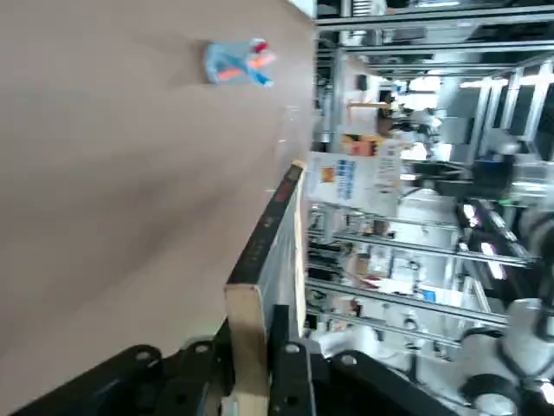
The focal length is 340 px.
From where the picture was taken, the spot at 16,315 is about 38.5 cm away.
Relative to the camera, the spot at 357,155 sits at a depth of 115.0 cm.
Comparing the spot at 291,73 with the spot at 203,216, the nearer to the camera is the spot at 203,216.
